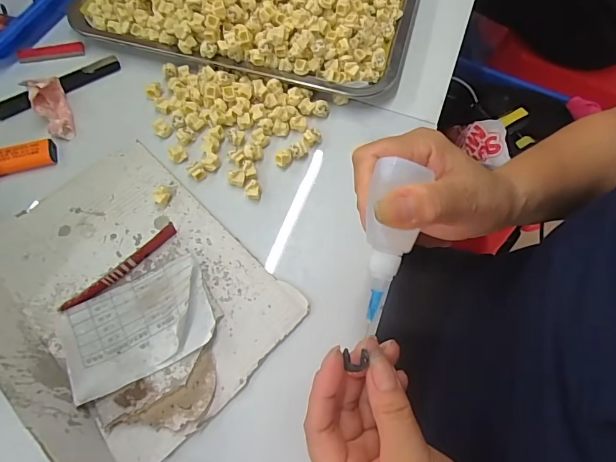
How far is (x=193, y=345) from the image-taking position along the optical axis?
11.45 inches

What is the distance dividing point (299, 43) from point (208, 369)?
0.298 m

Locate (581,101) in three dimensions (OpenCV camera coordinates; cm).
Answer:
(48.9, -23.1, 72.6)

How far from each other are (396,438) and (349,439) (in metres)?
0.036

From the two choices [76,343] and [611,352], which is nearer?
[611,352]

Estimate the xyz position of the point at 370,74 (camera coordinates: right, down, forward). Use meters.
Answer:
(0.063, -0.157, 0.406)

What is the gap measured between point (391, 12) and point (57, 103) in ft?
1.154

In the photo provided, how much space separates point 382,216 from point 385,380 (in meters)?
0.092

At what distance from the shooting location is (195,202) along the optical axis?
352 mm

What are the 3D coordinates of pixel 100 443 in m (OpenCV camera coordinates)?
(-0.134, 0.137, 0.262)

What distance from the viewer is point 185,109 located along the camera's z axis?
0.386m

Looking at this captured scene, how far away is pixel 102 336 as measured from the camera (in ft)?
0.971

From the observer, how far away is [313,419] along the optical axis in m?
0.217

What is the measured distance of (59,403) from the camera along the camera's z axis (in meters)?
0.261

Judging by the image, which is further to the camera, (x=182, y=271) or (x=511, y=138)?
(x=511, y=138)

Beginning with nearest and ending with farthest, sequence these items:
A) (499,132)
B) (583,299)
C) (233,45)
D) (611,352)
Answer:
(611,352) → (583,299) → (233,45) → (499,132)

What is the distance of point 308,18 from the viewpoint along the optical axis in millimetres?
385

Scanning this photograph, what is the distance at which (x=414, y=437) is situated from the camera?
0.207m

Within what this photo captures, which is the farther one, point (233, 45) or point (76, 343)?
point (233, 45)

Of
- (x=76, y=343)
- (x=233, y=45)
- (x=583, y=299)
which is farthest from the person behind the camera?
(x=233, y=45)

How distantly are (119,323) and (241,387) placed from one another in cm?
10.2

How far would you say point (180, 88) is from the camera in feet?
1.311

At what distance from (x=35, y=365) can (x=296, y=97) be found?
0.996ft
